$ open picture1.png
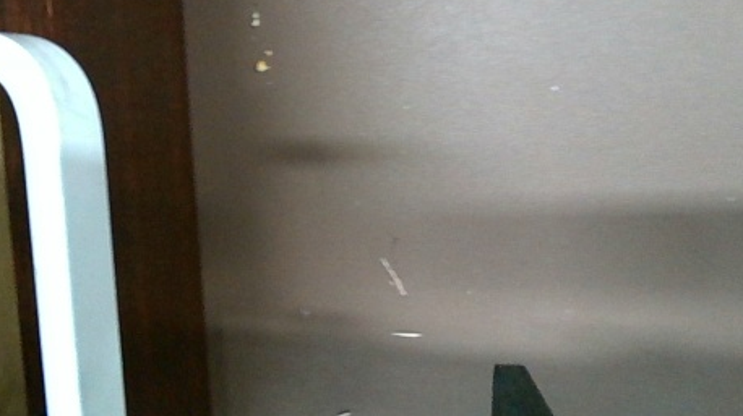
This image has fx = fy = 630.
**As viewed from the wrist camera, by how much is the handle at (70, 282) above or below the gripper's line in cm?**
4.1 centimeters up

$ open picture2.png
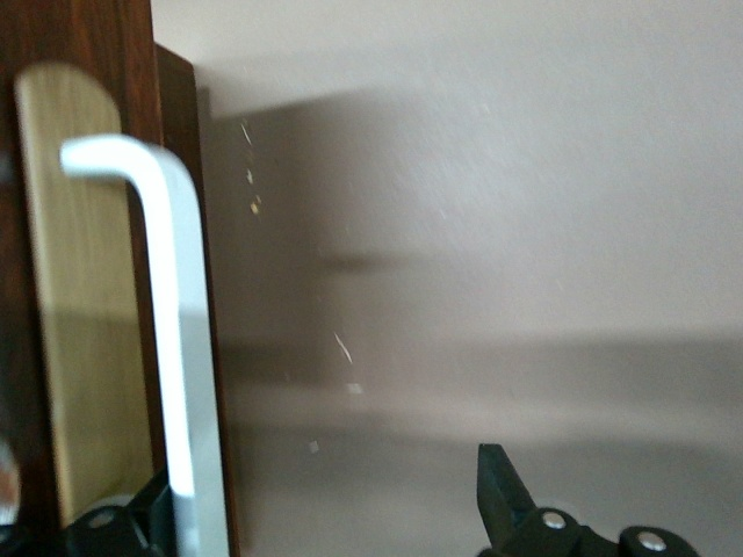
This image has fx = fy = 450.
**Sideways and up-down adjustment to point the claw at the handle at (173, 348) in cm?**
4.1 centimeters to the left, 5.0 centimeters up

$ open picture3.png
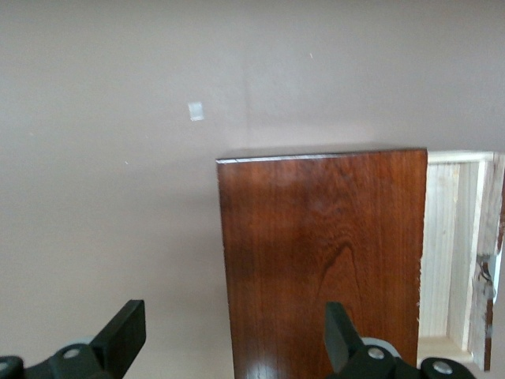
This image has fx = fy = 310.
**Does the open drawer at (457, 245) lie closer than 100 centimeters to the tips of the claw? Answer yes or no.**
yes

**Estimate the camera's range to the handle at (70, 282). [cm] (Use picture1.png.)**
11.4 centimeters

